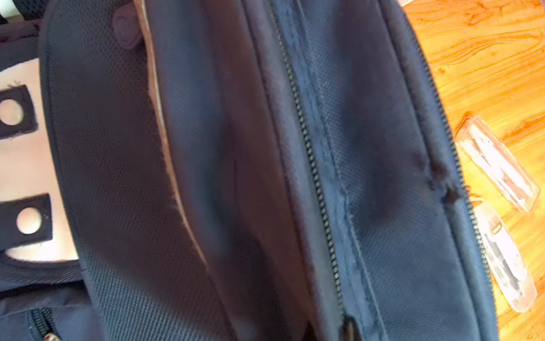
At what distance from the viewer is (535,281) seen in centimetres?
36.7

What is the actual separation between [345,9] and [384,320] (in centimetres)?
8.9

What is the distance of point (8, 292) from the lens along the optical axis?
0.683 ft

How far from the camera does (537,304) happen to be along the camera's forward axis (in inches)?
14.29

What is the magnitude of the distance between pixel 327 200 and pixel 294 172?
1.4 cm

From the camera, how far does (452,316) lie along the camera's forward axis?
0.09m

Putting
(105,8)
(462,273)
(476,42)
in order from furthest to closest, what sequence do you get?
1. (476,42)
2. (105,8)
3. (462,273)

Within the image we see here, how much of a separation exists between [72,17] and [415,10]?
1.275ft

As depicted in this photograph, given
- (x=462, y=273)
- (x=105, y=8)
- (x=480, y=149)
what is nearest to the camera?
(x=462, y=273)

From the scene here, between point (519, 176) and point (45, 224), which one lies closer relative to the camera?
point (45, 224)

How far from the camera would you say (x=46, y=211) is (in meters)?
0.20

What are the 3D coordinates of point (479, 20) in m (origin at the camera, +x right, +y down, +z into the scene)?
(0.306, -0.208, 0.408)

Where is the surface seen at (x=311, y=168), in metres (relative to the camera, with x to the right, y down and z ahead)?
(0.011, -0.001, 0.082)

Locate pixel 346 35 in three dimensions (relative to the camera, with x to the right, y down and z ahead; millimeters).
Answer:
(22, -37, 89)

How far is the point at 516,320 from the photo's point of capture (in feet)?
1.16

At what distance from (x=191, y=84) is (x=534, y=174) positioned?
1.629ft

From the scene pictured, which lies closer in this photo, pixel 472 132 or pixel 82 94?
pixel 82 94

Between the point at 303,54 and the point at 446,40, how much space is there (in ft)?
1.33

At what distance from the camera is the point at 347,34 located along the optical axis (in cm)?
8.9

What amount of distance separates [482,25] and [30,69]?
0.51m

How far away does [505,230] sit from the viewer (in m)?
0.35

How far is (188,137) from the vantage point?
10.5 cm

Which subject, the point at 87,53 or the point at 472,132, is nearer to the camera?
the point at 87,53
